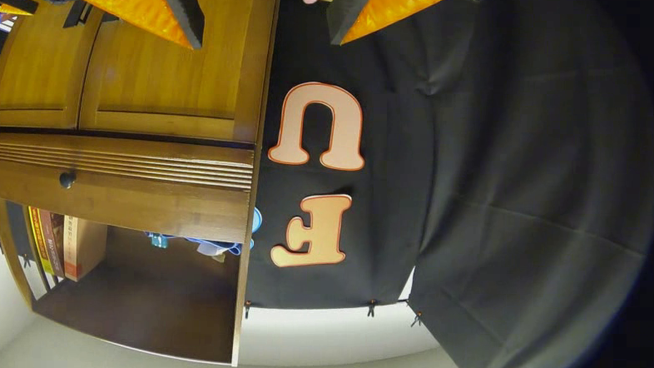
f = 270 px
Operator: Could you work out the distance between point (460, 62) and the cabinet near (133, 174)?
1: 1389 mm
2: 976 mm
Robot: 2
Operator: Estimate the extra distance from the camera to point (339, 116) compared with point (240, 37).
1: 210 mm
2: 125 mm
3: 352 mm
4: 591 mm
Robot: 4
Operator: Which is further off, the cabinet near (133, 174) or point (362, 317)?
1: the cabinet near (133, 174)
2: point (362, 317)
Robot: 2
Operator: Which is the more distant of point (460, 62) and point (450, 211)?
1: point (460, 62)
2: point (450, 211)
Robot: 2
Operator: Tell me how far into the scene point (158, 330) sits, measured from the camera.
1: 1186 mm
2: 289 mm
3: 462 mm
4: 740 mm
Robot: 3
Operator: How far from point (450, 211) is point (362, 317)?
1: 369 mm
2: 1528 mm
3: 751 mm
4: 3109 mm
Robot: 3
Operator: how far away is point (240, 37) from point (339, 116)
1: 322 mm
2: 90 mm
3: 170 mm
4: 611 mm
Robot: 4
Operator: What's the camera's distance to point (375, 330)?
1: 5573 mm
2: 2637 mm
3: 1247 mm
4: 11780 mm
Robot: 3
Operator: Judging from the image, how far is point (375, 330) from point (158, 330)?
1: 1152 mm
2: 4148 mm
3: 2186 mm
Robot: 1
